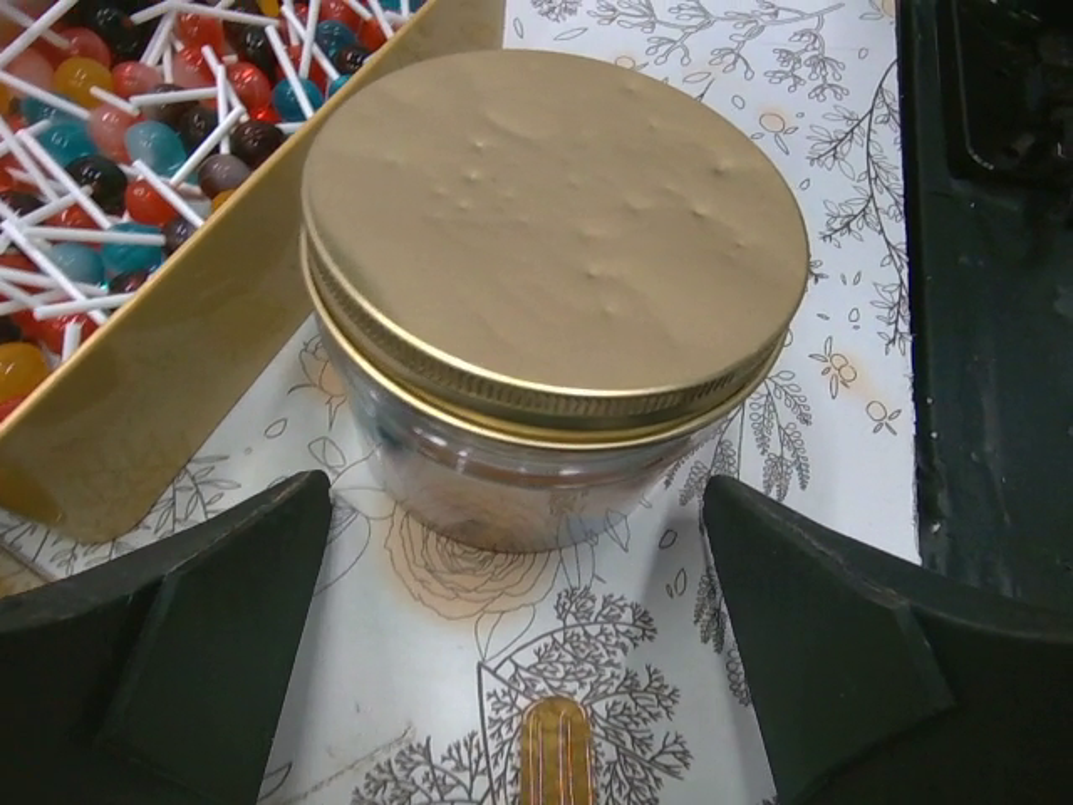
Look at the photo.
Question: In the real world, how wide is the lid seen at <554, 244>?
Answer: 7.8 cm

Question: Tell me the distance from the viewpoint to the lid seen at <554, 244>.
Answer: 10.1 cm

